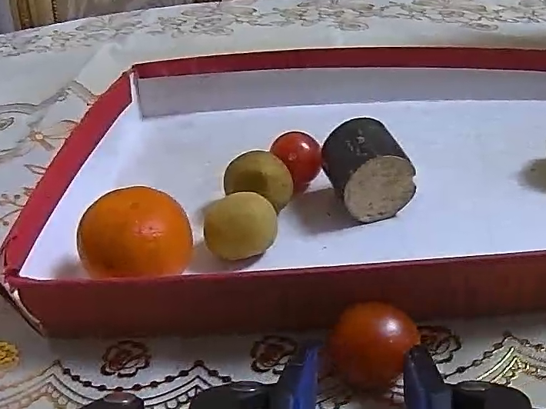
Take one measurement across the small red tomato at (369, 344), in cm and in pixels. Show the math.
True size: about 2.6 cm
Edges: (347, 383), (393, 306)
Size in pixels = sqrt((393 - 347)^2 + (383 - 306)^2) = 90 px
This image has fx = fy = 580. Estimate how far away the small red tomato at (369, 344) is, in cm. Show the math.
Depth = focal length * true size / size in pixels = 580 * 2.6 / 90 = 16.8 cm
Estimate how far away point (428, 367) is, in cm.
12.7
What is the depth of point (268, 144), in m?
0.306
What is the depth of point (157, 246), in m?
0.193
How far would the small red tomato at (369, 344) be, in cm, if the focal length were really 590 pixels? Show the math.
Depth = focal length * true size / size in pixels = 590 * 2.6 / 90 = 17.0 cm
